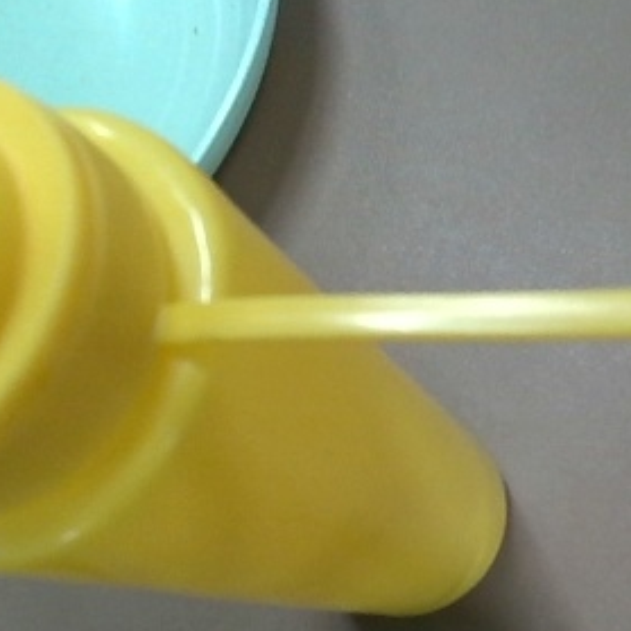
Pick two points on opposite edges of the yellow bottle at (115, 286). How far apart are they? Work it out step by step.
Physical size ≈ 4.3 cm
Endpoints: (83, 577), (134, 127)
Apparent size = √((134 - 83)² + (577 - 127)²) = 453 px
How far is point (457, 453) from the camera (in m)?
0.168
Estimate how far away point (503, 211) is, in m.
0.224
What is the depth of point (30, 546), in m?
0.078
